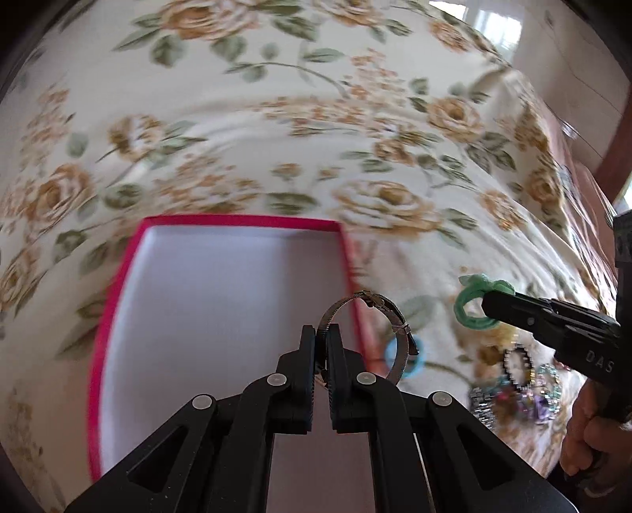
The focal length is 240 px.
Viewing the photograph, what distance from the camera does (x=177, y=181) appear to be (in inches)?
11.12

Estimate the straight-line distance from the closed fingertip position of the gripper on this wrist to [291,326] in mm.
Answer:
74

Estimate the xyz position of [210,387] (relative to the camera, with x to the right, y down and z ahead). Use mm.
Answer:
(-84, 89, 157)

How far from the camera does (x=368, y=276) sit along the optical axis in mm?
242

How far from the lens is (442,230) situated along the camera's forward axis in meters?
0.29

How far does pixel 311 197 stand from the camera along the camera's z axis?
288mm

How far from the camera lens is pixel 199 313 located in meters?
0.19

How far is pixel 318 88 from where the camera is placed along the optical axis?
0.35 meters

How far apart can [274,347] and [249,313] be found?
37 millimetres

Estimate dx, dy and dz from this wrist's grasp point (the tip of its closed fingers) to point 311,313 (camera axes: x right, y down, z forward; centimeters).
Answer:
(-0.8, 0.2, 7.9)

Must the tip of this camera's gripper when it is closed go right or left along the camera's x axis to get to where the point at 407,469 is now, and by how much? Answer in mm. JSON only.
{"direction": "right", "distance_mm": 21}

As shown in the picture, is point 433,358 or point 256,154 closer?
point 433,358

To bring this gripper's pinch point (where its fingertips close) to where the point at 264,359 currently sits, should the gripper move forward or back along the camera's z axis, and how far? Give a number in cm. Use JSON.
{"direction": "forward", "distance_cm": 4.9}

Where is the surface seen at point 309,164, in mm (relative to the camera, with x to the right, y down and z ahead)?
(-16, -152, 326)

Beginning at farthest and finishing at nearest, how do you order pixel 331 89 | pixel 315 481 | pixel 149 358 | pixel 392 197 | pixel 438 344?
pixel 331 89
pixel 392 197
pixel 438 344
pixel 149 358
pixel 315 481

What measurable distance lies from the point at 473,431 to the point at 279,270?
20.4 cm

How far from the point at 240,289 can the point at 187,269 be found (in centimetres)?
6.0

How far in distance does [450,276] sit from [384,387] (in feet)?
0.72

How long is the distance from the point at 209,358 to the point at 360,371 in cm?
13.6

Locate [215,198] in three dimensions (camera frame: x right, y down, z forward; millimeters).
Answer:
(-131, -90, 274)

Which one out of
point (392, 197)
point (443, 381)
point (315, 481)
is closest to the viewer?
point (315, 481)

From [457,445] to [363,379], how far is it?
41mm

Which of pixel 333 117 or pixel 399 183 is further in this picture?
pixel 333 117

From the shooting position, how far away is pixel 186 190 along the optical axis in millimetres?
276

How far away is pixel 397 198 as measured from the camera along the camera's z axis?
31.2 cm

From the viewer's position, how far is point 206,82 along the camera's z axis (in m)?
0.27

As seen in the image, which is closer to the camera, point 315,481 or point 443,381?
point 315,481
